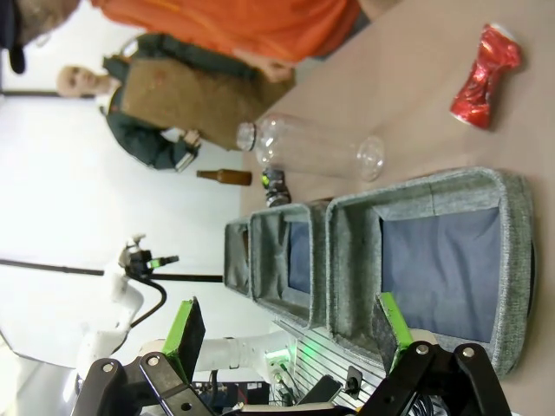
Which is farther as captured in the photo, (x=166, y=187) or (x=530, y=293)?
(x=166, y=187)

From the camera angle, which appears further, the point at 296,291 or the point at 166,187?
the point at 166,187

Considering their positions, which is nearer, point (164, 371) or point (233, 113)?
point (164, 371)

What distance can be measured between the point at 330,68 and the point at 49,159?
1.442 metres

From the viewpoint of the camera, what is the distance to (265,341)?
3.330 feet

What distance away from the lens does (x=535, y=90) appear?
243mm

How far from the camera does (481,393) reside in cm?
6.5

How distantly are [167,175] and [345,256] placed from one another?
4.035 ft

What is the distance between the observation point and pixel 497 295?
27.9cm

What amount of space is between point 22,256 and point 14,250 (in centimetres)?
6.4

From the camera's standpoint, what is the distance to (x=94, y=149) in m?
1.380

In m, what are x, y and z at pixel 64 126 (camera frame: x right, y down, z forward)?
(-1.103, -0.456, 1.332)

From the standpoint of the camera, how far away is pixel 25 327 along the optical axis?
1310mm

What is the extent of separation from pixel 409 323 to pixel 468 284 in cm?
11.6

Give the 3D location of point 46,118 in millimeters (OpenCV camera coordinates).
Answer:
(-1222, -507, 1299)

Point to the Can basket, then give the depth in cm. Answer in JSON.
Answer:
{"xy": [516, 261], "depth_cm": 22.5}

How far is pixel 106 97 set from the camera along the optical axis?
1.233 meters

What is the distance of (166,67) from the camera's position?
1.203 meters
